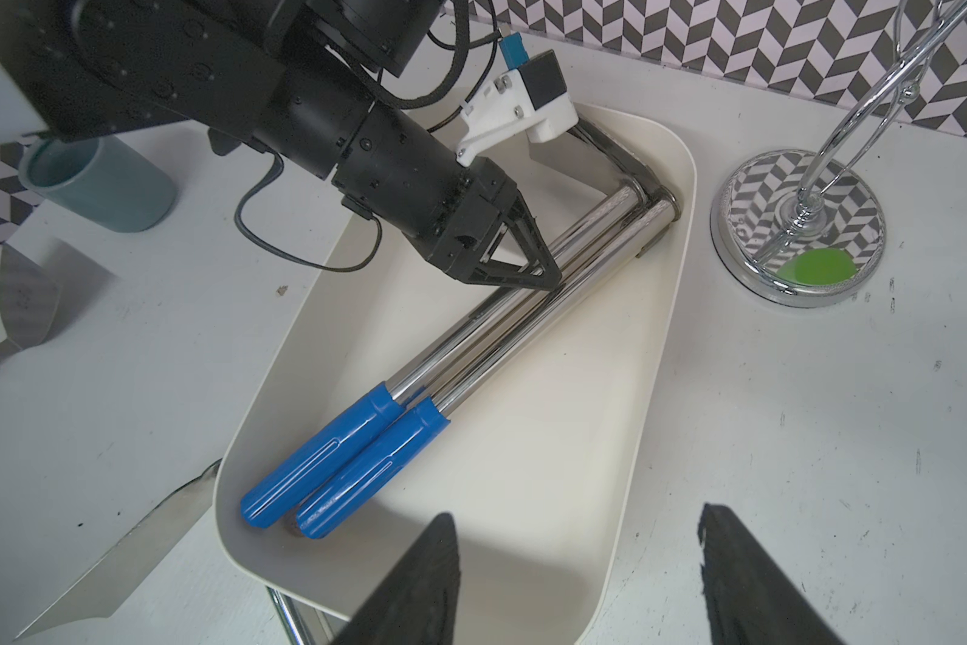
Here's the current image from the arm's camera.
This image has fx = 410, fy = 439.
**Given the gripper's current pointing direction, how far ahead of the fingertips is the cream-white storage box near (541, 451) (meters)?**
0.174

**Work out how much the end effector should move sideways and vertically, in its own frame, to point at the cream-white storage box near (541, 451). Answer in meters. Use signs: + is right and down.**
(-0.005, 0.163)

